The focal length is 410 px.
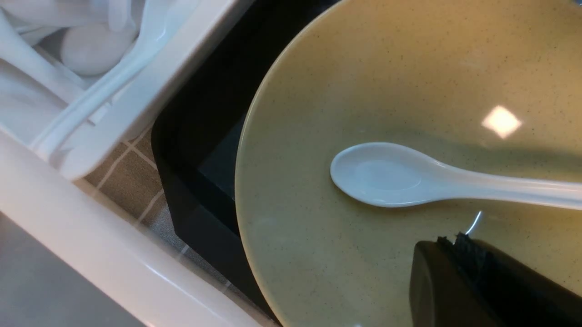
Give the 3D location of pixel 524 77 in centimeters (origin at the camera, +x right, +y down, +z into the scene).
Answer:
(13.7, -5.4, 24.3)

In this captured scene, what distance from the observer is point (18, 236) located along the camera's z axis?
30.0cm

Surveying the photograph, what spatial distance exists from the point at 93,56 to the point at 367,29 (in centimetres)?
18.4

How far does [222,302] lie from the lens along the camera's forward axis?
0.155m

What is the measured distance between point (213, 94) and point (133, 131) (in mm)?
83

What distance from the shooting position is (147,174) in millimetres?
296

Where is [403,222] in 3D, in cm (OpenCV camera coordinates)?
(7.3, 3.6, 27.3)

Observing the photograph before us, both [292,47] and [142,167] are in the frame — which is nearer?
[292,47]

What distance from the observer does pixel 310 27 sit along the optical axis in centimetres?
22.2

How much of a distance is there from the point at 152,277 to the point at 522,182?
8.01 inches

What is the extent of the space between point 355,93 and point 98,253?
17.3 centimetres

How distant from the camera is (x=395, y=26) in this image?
235 millimetres

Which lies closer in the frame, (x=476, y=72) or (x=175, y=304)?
(x=175, y=304)

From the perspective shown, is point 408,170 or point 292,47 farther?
point 408,170

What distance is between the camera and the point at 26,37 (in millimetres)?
274

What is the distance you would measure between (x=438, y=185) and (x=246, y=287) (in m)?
0.136

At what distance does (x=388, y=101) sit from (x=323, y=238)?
9.9 cm

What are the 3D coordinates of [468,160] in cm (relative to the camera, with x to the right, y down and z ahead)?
(11.7, -0.5, 27.5)

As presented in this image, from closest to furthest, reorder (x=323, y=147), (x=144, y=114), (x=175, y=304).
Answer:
(x=175, y=304) → (x=144, y=114) → (x=323, y=147)

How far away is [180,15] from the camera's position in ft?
0.810

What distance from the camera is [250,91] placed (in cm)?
29.5

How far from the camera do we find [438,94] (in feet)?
0.874

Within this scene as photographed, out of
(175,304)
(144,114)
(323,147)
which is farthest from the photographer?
(323,147)
